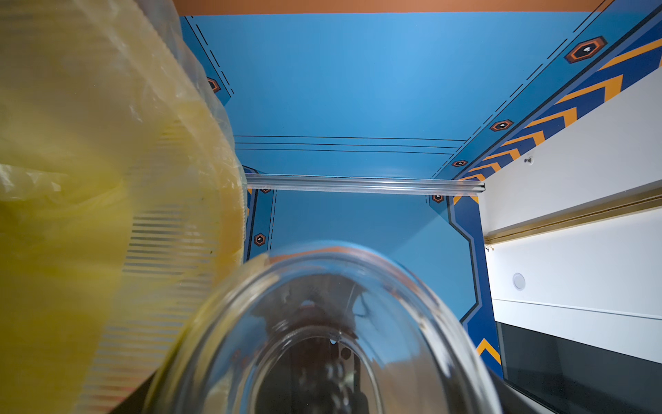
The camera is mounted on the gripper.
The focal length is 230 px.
Side offset from my fingertips to the cream slatted bin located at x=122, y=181?
a. 0.162 meters right b. 0.162 meters left
Answer: b
In the approach direction, what's the distance between the fingertips and the cream slatted bin?
a. 0.065 meters b. 0.111 meters c. 0.038 meters
Answer: b
